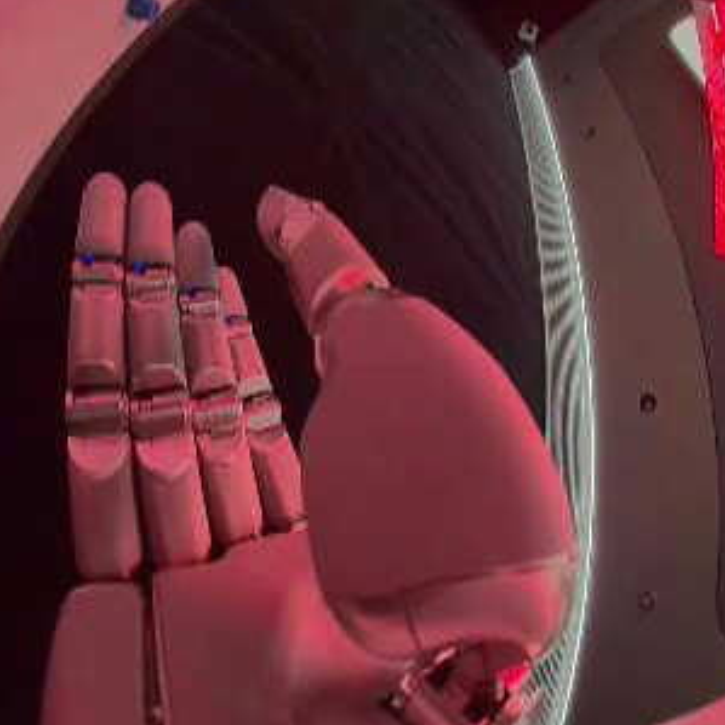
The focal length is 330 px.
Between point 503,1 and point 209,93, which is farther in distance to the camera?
point 503,1

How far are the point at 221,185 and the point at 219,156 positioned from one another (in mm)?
59

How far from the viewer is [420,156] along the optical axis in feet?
3.544

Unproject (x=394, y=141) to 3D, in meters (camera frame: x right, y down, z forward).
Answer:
(0.118, -0.585, 0.996)

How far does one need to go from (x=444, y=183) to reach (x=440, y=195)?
7.6cm

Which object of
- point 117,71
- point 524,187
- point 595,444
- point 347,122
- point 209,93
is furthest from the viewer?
point 524,187

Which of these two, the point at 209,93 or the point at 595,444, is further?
the point at 595,444

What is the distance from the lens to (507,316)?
1297 millimetres

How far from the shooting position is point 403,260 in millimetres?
937

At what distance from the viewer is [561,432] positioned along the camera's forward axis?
52.50 inches

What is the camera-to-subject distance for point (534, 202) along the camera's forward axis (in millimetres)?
1732

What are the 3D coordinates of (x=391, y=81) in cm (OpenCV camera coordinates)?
(13.2, -84.1, 105.7)

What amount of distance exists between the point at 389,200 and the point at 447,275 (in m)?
0.286

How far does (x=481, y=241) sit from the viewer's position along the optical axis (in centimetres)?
125.4

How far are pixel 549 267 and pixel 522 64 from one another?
166.4 cm

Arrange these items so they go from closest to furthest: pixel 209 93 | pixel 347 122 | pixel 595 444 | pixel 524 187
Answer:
pixel 209 93 < pixel 347 122 < pixel 595 444 < pixel 524 187

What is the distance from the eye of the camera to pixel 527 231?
1608 millimetres

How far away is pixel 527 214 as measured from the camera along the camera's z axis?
5.433 feet

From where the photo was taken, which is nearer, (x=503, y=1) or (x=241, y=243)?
(x=241, y=243)

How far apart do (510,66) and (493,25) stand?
0.313 metres

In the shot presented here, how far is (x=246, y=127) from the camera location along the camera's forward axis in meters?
0.649

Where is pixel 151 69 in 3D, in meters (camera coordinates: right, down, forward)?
(-0.448, -0.518, 0.502)

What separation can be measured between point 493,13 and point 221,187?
8.961ft
